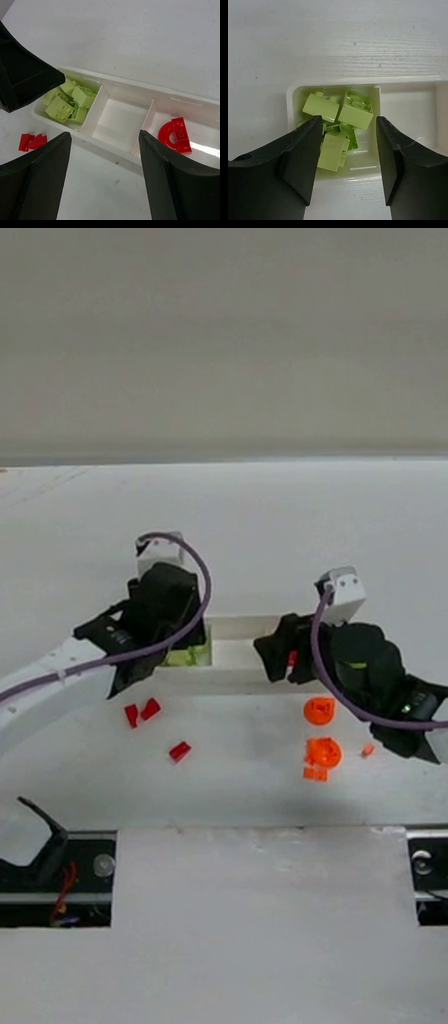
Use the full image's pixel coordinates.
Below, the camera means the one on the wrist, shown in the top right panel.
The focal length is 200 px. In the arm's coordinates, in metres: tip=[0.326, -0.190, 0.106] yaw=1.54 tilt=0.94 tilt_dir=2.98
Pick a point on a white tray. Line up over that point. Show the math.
White tray: pixel (332, 82)
Where the gripper would land: (345, 116)
Gap right in the picture ≈ -0.013 m
Gap up in the picture ≈ 0.032 m
Picture right, in the arm's axes = (cos(yaw), sin(yaw)) = (cos(1.54), sin(1.54)) = (0.031, 1.000)
Picture up, in the arm's axes = (-sin(yaw), cos(yaw)) = (-1.000, 0.031)
Move = gap right × picture right + gap up × picture up = -0.013 × (0.031, 1.000) + 0.032 × (-1.000, 0.031) = (-0.032, -0.012) m
Goal = tip + move = (0.326, -0.190) + (-0.032, -0.012) = (0.294, -0.202) m
Distance to move = √((-0.032)² + (-0.012)²) = 0.034 m
Lined up before the move (within 0.02 m)? 0.034 ≥ 0.02, so no
